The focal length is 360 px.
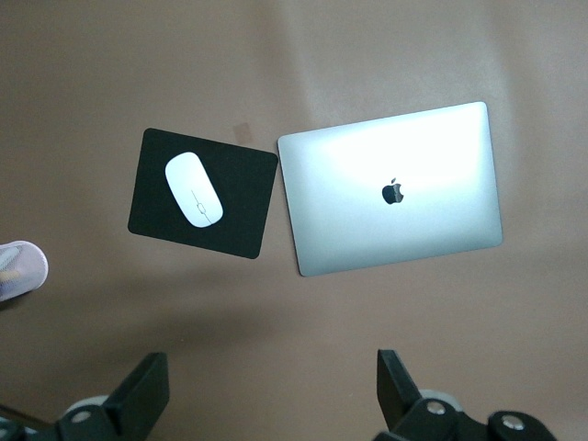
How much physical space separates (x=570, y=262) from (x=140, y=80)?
0.69 metres

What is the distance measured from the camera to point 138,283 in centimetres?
55.6

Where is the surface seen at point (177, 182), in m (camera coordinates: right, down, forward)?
(-0.173, -0.061, 0.516)

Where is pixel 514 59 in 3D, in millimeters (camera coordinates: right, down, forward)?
(310, -235, 501)

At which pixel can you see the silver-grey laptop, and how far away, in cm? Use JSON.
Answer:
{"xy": [390, 189], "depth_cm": 52.1}

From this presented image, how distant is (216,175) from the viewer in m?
0.53

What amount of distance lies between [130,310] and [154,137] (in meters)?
0.27

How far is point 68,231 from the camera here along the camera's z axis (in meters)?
0.55

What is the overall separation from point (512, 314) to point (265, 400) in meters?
0.41

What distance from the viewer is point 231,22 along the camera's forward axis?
51.2 centimetres

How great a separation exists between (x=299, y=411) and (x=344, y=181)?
1.212 ft

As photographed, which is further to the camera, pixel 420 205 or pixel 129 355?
pixel 129 355

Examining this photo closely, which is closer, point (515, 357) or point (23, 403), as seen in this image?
point (515, 357)

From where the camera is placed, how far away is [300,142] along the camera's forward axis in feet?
1.70

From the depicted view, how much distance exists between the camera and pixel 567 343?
53.7cm

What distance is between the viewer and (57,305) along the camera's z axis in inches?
22.23

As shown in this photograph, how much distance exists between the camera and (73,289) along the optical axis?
0.56 meters
